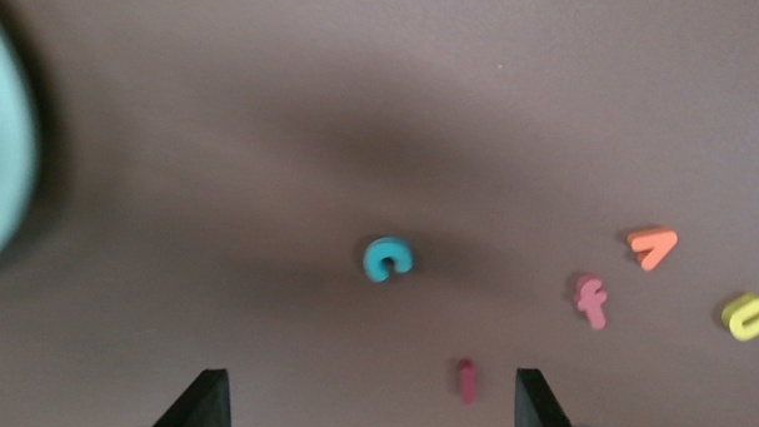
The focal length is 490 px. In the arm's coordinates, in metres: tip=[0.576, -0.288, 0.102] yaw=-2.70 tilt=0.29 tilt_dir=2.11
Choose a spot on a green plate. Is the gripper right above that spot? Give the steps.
Green plate: at (11, 140)
Spot straight below the gripper: (378, 240)
Gap right in the image ≈ -0.172 m
Gap up in the image ≈ 0.062 m
Image right, in the arm's axes = (cos(yaw), sin(yaw)) = (cos(-2.70), sin(-2.70)) = (-0.904, -0.427)
Image up, in the arm's axes = (-sin(yaw), cos(yaw)) = (0.427, -0.904)
Move = gap right · image right + gap up · image up = -0.172 · (-0.904, -0.427) + 0.062 · (0.427, -0.904) = (0.182, 0.017) m
Goal = tip + move = (0.576, -0.288) + (0.182, 0.017) = (0.758, -0.271) m
Length of the move = √(0.182² + 0.017²) = 0.183 m
Lined up (within 0.02 m)? 0.183 ≥ 0.02, so no
